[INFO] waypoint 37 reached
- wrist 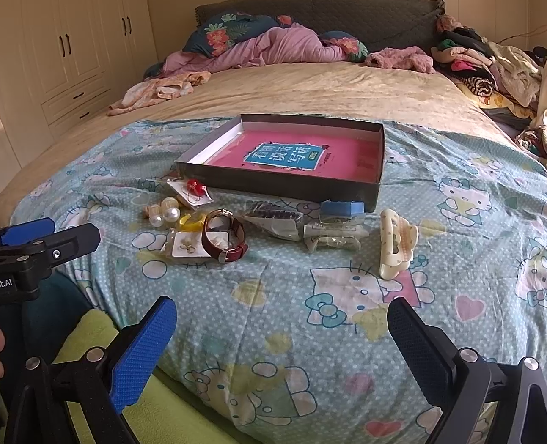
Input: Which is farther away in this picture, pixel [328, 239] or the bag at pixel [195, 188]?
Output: The bag at pixel [195, 188]
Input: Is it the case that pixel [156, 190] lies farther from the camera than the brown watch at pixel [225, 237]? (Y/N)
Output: Y
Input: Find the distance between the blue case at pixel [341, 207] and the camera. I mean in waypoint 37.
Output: Around 11 inches
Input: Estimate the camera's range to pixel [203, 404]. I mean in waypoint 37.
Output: Around 9 inches
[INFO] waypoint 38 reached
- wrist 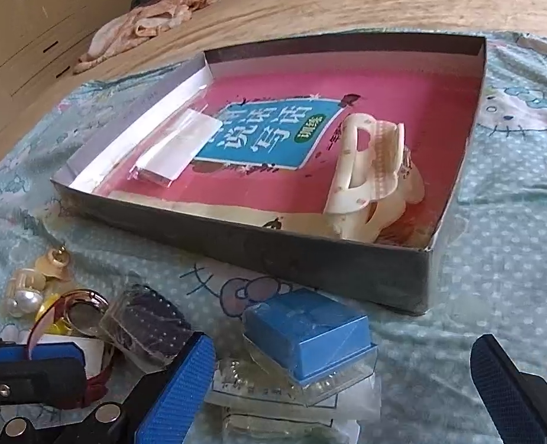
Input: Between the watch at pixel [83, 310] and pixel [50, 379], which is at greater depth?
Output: The watch at pixel [83, 310]
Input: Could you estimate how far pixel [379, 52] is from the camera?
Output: Around 11 inches
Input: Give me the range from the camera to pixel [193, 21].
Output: Around 33 inches
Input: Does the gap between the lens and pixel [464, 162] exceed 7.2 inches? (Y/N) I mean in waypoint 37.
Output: Y
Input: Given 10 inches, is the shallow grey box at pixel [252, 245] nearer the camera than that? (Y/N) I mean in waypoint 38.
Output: Y
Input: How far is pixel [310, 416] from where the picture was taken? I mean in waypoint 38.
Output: Around 5 inches
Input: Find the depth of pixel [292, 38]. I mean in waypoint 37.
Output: Around 51 inches
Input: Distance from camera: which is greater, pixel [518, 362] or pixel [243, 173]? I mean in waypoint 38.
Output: Pixel [243, 173]
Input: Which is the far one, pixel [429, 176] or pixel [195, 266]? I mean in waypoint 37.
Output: Pixel [429, 176]
